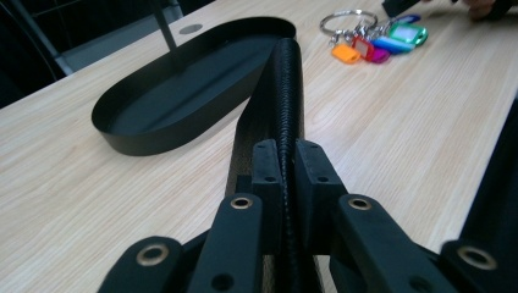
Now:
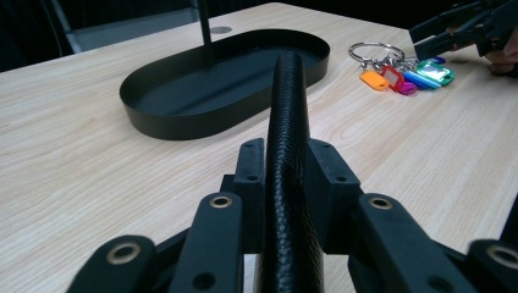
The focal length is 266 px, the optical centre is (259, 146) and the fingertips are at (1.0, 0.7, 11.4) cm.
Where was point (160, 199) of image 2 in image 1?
[140, 217]
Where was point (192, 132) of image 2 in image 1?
[166, 144]
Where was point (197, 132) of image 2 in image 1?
[171, 143]
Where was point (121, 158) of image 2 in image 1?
[103, 181]
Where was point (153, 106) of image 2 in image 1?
[130, 124]
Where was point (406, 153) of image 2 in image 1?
[378, 127]
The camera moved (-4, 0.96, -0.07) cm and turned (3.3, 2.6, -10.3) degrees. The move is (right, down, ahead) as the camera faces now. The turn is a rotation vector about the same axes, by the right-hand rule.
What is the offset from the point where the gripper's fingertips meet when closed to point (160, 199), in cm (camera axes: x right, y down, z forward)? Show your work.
Same point in image 1: (140, 217)
Lens distortion: small
Corrected for the turn = (140, 217) rotated by (-3.3, -2.6, 10.3) degrees = (111, 211)
Shift in x = 111 − 160 = -49 px
Pixels from centre = 111 − 259 = -148 px
Depth = (focal length × move right − pixels from centre × move ahead) ÷ shift = (266 × (-4) − (-148) × (-0.07)) ÷ (-49) = (-1064 − 10.36) ÷ (-49) = -1074.36 ÷ (-49) = 21.9 cm
Right of the camera = (x − centre x) × depth ÷ focal length = (160 − 259) × 21.9 ÷ 266 = -8.2 cm
Down from the camera = (y − centre y) × depth ÷ focal length = (199 − 146) × 21.9 ÷ 266 = 4.4 cm
From the fingertips = (right, down, depth) − fingertips = (-8.2, 4.4, 21.9) − (1.0, 0.7, 11.4) = (-9.2, 3.7, 10.5) cm
Between the fingers? no
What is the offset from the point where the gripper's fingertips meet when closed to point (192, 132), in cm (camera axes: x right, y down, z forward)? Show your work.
Same point in image 1: (166, 144)
Lens distortion: small
Corrected for the turn = (166, 144) rotated by (-3.3, -2.6, 10.3) degrees = (153, 141)
Shift in x = 153 − 192 = -39 px
Pixels from centre = 153 − 259 = -106 px
Depth = (focal length × move right − pixels from centre × move ahead) ÷ shift = (266 × (-4) − (-106) × (-0.07)) ÷ (-39) = (-1064 − 7.42) ÷ (-39) = -1071.42 ÷ (-39) = 27.5 cm
Right of the camera = (x − centre x) × depth ÷ focal length = (192 − 259) × 27.5 ÷ 266 = -6.9 cm
Down from the camera = (y − centre y) × depth ÷ focal length = (132 − 146) × 27.5 ÷ 266 = -1.4 cm
From the fingertips = (right, down, depth) − fingertips = (-6.9, -1.4, 27.5) − (1.0, 0.7, 11.4) = (-7.9, -2.1, 16.1) cm
Between the fingers? no
